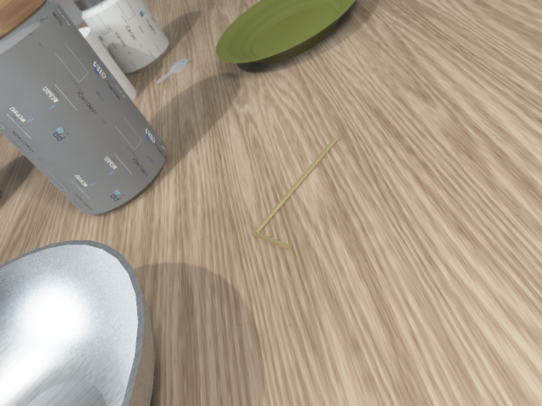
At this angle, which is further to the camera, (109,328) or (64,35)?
(64,35)

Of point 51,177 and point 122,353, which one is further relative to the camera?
point 51,177

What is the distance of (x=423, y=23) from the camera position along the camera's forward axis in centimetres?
35.6

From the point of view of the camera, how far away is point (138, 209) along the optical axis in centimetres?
35.2

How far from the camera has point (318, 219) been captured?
0.261 meters

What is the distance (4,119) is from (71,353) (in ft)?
0.507

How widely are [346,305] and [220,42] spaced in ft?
1.060

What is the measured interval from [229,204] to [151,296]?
0.243 ft

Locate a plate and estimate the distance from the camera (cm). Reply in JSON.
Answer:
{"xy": [279, 30], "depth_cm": 45.8}

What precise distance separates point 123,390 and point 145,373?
6.5 centimetres

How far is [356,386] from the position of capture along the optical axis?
7.36 inches

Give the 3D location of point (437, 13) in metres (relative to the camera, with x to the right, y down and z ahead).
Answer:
(0.124, -0.142, 0.357)

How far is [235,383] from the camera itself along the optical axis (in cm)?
21.3

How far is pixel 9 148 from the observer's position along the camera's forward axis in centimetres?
58.4

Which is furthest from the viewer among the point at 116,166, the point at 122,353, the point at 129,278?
the point at 116,166

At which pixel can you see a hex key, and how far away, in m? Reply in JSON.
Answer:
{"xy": [286, 197], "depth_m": 0.283}

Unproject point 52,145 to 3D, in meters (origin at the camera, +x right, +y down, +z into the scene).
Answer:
(-0.144, -0.038, 0.318)

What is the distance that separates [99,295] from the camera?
10.01 inches

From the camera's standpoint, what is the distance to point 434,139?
0.867ft
